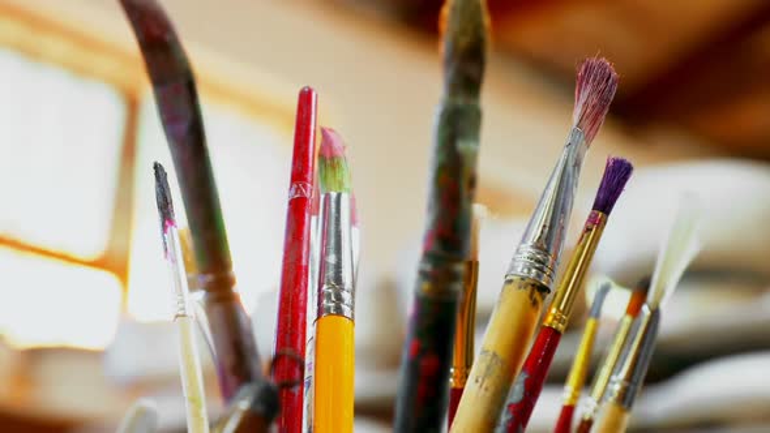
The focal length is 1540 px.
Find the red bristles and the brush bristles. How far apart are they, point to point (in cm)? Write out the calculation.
Red bristles: at (593, 95), depth ≈ 38.8 cm
Brush bristles: at (676, 252), depth ≈ 42.6 cm
Gap in the image plane ≈ 4.9 cm
Depth gap = 42.6 - 38.8 = 3.8 cm
Total distance = sqrt(gap in the image plane^2 + depth gap^2) = sqrt(4.9^2 + 3.8^2) = 6.2 cm
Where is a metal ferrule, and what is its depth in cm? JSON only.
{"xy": [551, 217], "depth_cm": 38.2}
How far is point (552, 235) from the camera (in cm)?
37.9
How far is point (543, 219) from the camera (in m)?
0.38
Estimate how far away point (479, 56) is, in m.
0.34
